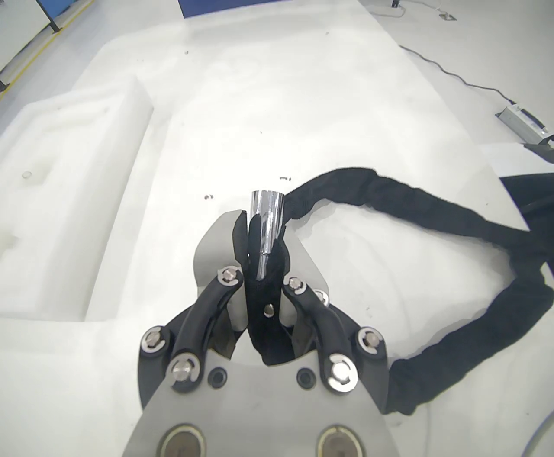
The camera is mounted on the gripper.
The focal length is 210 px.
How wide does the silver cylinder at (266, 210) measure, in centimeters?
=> Somewhere near 1.6 centimeters.
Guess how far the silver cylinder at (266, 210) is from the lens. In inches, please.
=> 4.8 inches or so.
